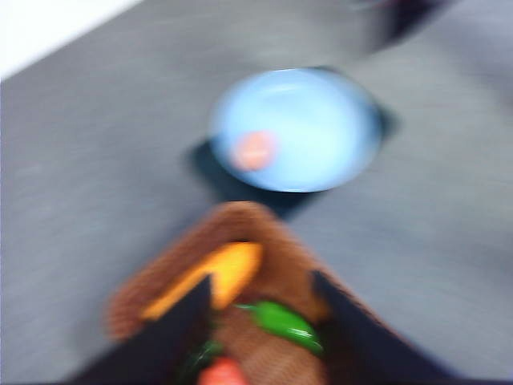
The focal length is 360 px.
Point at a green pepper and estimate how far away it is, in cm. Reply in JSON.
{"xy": [273, 317], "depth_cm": 37.1}
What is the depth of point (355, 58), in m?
0.608
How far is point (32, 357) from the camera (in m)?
0.408
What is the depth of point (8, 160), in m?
0.542
